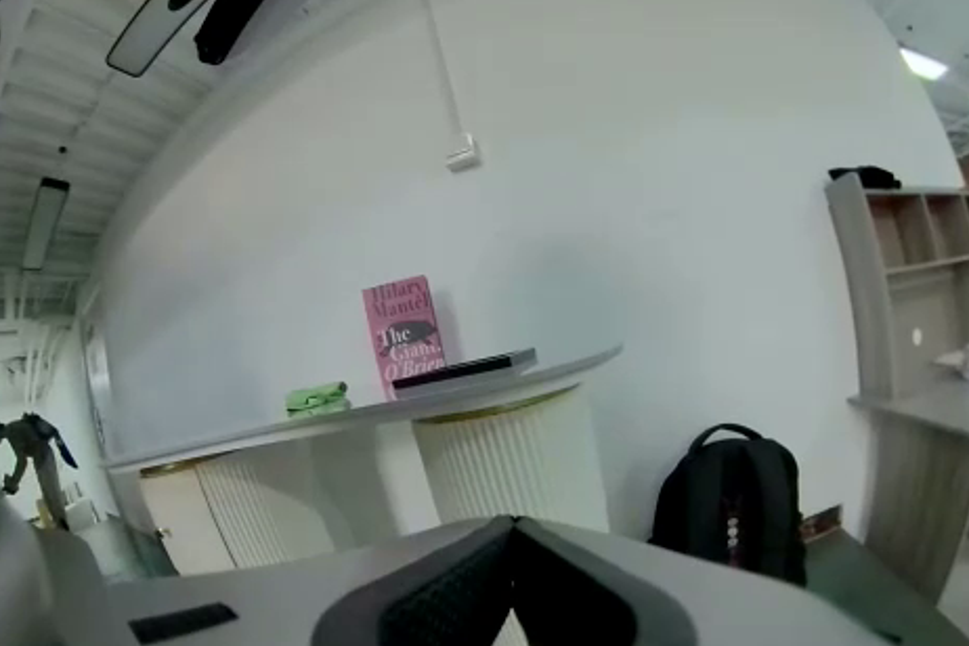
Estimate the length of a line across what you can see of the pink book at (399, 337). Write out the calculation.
Real span ≈ 16.3 cm
Endpoints: (372, 345), (437, 328)
Span in pixels = √((437 - 372)² + (345 - 328)²) = 67 px
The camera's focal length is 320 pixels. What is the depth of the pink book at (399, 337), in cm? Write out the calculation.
Depth = focal length × real span / span in pixels = 320 × 16.3 / 67 = 77.9 cm
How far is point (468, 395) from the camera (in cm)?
29.9
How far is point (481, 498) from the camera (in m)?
0.384
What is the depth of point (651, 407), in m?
0.753
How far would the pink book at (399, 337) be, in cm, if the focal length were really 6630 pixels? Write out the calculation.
Depth = focal length × real span / span in pixels = 6630 × 16.3 / 67 = 1613.0 cm
